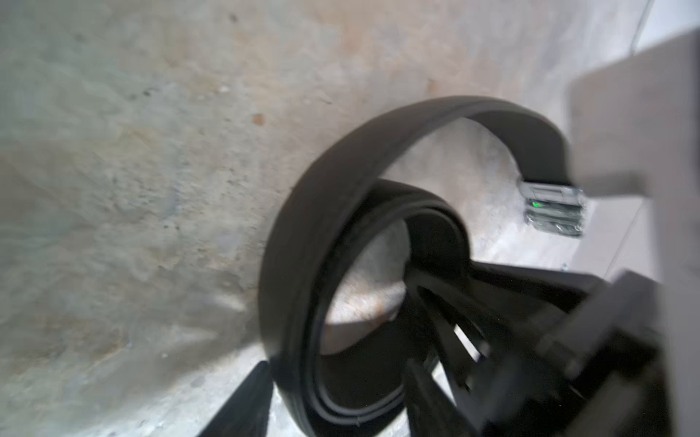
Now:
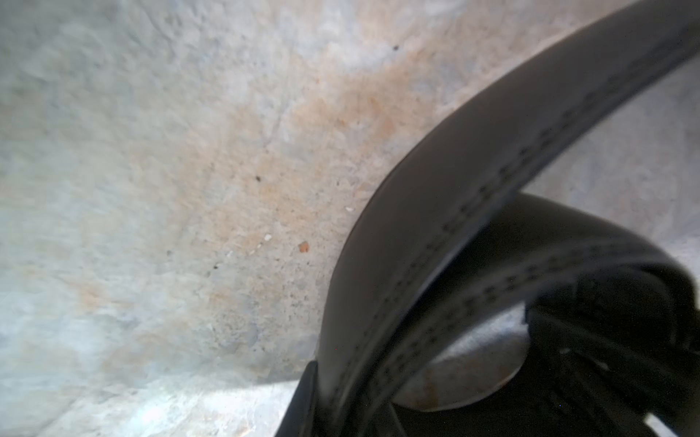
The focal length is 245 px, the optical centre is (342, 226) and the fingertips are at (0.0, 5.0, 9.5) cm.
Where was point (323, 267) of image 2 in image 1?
[271, 150]
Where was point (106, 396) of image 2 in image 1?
out of view
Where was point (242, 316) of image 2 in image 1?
[163, 174]
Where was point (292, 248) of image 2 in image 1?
[246, 115]
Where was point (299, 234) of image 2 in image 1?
[258, 103]
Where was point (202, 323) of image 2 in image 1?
[99, 165]
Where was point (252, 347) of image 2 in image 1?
[163, 221]
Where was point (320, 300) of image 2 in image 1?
[258, 187]
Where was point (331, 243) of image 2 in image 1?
[284, 127]
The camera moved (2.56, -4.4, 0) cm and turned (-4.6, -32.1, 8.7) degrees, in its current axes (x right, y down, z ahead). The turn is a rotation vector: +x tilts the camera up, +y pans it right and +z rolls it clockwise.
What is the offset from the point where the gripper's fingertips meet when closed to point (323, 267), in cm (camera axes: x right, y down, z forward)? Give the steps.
In image 1: (271, 150)
Lens distortion: small
Without the rotation = (271, 150) rotated by (4.6, 32.1, -8.7) degrees = (399, 130)
Parallax in y = 130 − 267 = -137 px
Pixels from centre = 130 − 226 = -96 px
Depth = (focal length × move down − pixels from centre × move ahead) / parallax = (245 × (-4.4) − (-96) × 0) / (-137) = (-1078 − 0) / (-137) = -1078 / (-137) = 7.9 cm
Right of the camera = (x − centre x) × depth / focal length = (323 − 342) × 7.9 / 245 = -0.6 cm
Down from the camera = (y − centre y) × depth / focal length = (267 − 226) × 7.9 / 245 = 1.3 cm
From the fingertips = (right, down, depth) − fingertips = (-0.6, 1.3, 7.9) − (0.0, 5.0, 9.5) = (-0.6, -3.7, -1.6) cm
If I closed now, would that point be between the fingertips? no
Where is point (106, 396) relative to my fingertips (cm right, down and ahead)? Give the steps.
In image 1: out of view, so can't triangulate
Depth by eye ≈ 8.6 cm
Right of the camera ≈ -8.3 cm
Down from the camera ≈ 5.6 cm
From the fingertips = (right, down, depth) − fingertips = (-8.3, 5.6, 8.6) − (0.0, 5.0, 9.5) = (-8.3, 0.6, -0.9) cm
If I closed now, would that point be between the fingertips? no
